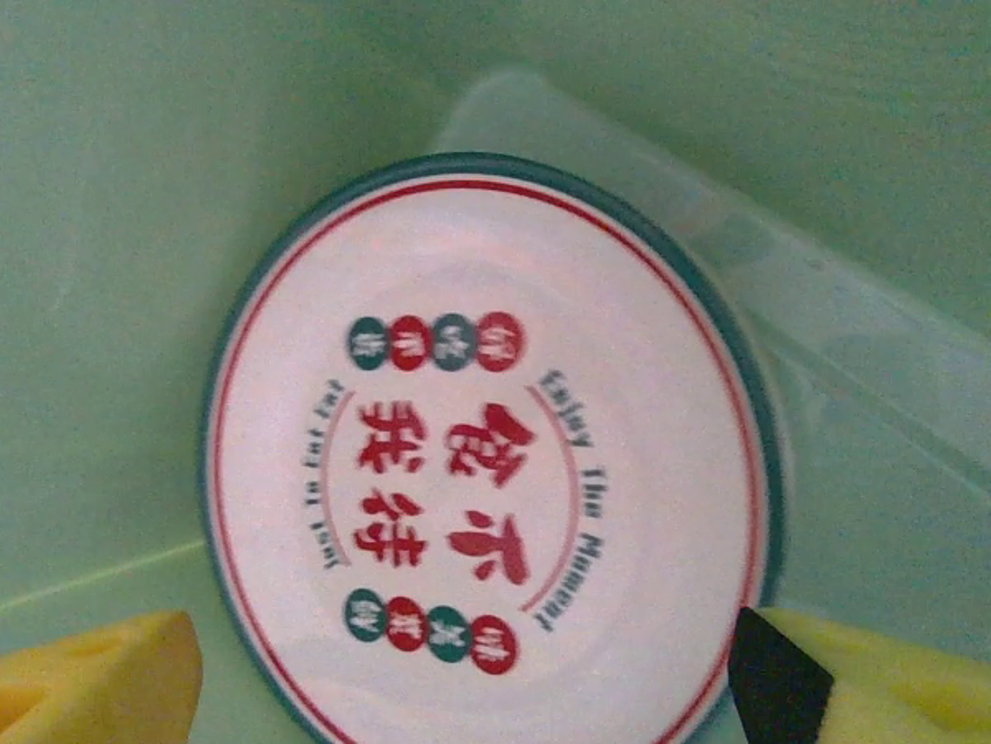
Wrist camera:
TCP vertical move in camera frame for the plastic bin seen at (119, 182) = Up.
forward gap from the jaw tips along the gripper's axis to the plastic bin = 0.110 m.
tool tip to the plate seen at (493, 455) along axis = 0.088 m.
the plastic bin offset left or right of the gripper = Left: 0.091 m.
